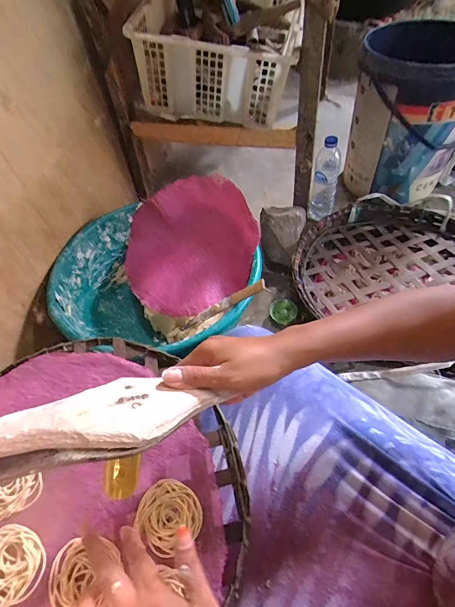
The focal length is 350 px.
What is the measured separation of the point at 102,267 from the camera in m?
0.869

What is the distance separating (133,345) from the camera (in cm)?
50.3

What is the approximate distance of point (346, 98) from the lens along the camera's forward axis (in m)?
1.406

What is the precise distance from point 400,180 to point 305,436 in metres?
0.840

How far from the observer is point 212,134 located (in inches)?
34.61

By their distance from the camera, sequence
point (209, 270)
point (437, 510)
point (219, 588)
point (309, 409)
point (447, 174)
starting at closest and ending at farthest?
point (219, 588) → point (437, 510) → point (309, 409) → point (209, 270) → point (447, 174)

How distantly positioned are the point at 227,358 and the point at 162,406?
7.3 centimetres

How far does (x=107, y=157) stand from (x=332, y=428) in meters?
0.835

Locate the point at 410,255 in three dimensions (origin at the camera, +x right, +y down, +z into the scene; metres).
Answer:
(0.436, -0.114, 0.838)

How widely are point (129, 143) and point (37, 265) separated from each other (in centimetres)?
44.8

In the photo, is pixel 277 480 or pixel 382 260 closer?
pixel 277 480

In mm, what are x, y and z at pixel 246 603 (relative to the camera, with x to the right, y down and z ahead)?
(20, 304, 356)

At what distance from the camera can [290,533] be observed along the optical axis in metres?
0.381

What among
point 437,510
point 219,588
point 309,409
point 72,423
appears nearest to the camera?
point 72,423

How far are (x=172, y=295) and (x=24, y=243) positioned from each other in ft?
0.985

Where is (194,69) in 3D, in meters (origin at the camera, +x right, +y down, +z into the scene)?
(-0.068, -0.483, 0.725)

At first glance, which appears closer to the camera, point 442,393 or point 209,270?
point 442,393

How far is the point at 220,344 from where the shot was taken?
34.3cm

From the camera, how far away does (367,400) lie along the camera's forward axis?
1.658ft

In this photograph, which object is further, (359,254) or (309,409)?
(359,254)

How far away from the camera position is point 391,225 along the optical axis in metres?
0.881

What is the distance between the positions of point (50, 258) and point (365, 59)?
2.698 feet

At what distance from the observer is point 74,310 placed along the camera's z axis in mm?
748
